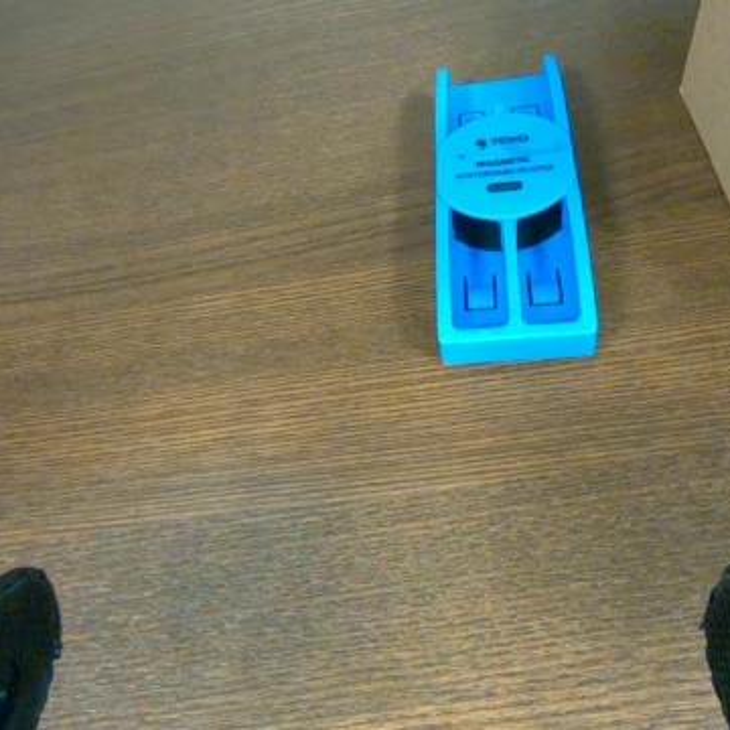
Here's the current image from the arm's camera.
Looking at the image, is the blue magnetic whiteboard duster near (516,274) situated on the gripper's left or right?
Right
From the tips of the fingers, how far forward along the approach axis is the blue magnetic whiteboard duster near (516,274)? No need to be exact.
14cm
